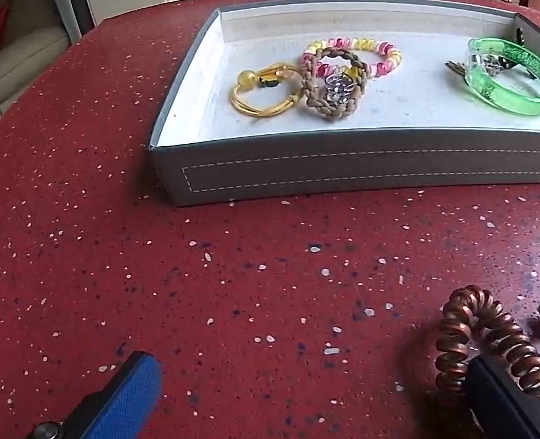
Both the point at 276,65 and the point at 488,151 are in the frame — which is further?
the point at 276,65

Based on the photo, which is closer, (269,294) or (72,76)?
(269,294)

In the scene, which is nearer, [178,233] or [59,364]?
[59,364]

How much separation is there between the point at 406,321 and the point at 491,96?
16.4cm

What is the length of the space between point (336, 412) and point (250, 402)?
0.029 metres

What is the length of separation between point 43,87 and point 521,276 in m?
0.466

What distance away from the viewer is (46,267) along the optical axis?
164 mm

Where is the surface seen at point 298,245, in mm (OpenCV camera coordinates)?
(12, 11, 150)

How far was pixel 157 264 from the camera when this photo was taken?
155 millimetres

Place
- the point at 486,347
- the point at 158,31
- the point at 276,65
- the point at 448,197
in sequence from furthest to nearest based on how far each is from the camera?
the point at 158,31 → the point at 276,65 → the point at 448,197 → the point at 486,347

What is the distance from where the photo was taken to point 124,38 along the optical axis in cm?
38.6

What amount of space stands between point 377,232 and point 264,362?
7.2cm

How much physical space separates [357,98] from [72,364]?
202mm

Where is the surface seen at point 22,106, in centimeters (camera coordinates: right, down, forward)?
(-27.7, -13.0, 32.3)

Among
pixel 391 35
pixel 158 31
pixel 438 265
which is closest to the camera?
pixel 438 265

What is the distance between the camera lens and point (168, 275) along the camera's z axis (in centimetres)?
15.0

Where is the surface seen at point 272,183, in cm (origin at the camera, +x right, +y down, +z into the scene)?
(0.1, -1.6, 16.1)

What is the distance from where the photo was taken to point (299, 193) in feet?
0.545

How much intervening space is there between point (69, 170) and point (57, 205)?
1.25 inches

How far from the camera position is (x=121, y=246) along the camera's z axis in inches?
6.47

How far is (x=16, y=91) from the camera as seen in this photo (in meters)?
0.804

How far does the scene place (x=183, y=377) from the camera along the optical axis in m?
0.120

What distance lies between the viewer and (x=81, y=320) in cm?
14.0
